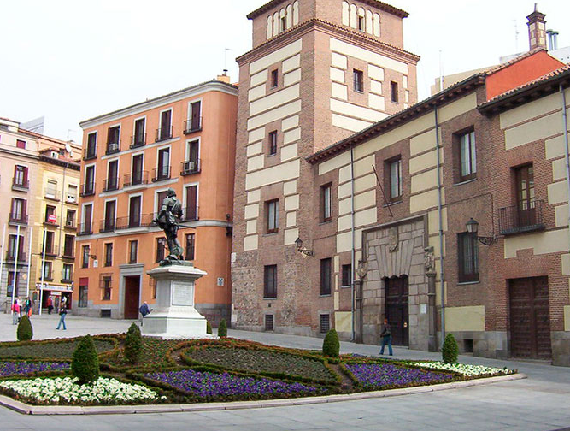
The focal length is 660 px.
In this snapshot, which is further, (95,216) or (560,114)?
(95,216)

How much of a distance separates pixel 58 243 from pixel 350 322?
47731 mm

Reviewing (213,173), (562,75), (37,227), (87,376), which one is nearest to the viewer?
(87,376)

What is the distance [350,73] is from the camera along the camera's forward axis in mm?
38976

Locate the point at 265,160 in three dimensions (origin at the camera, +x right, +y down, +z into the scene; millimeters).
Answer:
(-1181, -3310, 39890)

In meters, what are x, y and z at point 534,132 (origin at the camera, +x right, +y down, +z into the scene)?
(8.48, -2.83, 22.65)

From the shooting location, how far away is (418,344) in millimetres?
27068

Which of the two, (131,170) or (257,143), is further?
(131,170)

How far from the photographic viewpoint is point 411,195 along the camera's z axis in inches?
1122

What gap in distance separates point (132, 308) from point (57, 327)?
1440 centimetres

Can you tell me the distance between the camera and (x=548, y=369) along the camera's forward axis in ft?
66.7

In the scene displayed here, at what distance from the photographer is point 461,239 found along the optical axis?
25582mm

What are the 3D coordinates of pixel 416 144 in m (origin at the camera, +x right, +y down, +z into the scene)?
(5.64, -3.02, 28.50)

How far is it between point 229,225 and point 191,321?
22429 millimetres

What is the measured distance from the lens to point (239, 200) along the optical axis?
136 feet

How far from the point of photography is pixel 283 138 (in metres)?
38.7

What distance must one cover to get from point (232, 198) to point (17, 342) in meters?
24.1

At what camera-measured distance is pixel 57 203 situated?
7058cm

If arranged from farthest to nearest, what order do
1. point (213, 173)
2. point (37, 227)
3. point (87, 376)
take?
1. point (37, 227)
2. point (213, 173)
3. point (87, 376)

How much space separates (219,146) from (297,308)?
14384 mm

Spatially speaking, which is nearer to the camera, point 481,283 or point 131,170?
point 481,283

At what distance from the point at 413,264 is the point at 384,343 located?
14.6 feet

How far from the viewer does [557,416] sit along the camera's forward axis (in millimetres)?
12005
